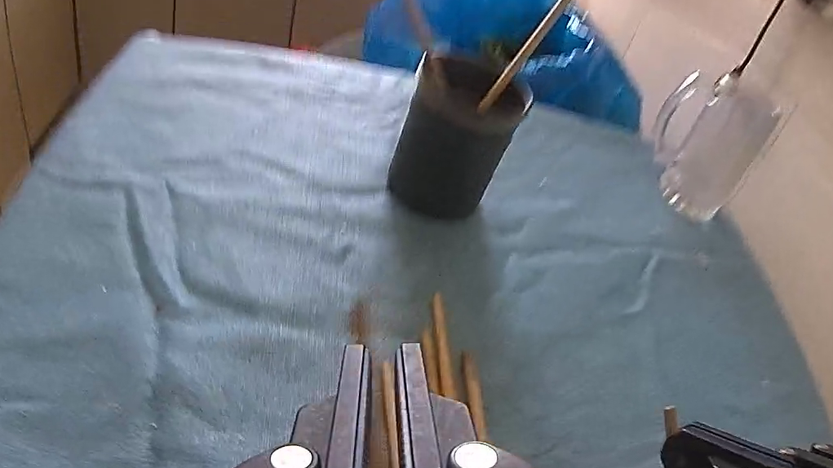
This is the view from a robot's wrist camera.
Query: Is the dark round holder near <454, 150> wider than 4 centimeters in width?
Result: Yes.
Query: Would getting the dark round holder near <454, 150> to the blue plastic bag near <495, 11> involve moving it closer to the camera or farther from the camera?
Result: farther
Query: Which way, left or right, should the blue towel near <242, 272> be dragged across the image to reach the blue plastic bag near <495, 11>?
Result: right
Query: Express, in the camera's frame, the shift needed to bring the dark round holder near <454, 150> to the location of the blue towel near <242, 272>: left/right, up/down, forward/back. Answer in cm.
Result: 13.2 left, 7.8 down and 3.2 back
